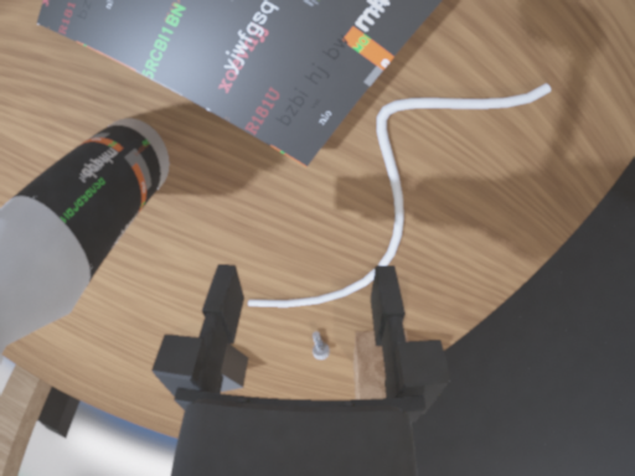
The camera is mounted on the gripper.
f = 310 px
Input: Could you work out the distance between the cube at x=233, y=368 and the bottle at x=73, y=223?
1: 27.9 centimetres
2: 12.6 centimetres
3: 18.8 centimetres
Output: 1
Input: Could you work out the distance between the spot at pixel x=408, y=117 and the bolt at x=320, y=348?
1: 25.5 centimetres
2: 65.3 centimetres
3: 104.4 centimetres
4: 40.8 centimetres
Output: 1
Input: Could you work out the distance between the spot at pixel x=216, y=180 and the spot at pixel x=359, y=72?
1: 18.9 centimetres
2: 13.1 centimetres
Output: 2
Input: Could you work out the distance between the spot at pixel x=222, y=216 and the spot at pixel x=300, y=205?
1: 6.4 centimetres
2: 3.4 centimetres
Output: 1
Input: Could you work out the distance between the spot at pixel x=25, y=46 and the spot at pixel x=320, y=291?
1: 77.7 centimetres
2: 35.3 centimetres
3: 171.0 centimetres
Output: 2
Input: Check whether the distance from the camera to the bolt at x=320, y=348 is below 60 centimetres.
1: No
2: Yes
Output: 2
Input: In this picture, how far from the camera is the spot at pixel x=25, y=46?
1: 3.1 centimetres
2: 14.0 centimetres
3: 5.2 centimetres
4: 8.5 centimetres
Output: 2
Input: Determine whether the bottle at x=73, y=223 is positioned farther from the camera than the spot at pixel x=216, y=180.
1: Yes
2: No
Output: 2
